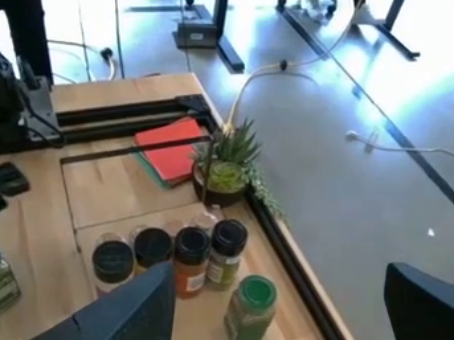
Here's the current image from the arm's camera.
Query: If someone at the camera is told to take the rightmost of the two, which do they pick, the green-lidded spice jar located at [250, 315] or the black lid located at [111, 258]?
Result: the green-lidded spice jar
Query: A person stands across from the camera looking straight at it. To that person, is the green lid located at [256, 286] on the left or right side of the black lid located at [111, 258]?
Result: left
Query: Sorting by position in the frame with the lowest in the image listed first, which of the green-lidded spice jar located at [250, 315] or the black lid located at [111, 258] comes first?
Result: the green-lidded spice jar
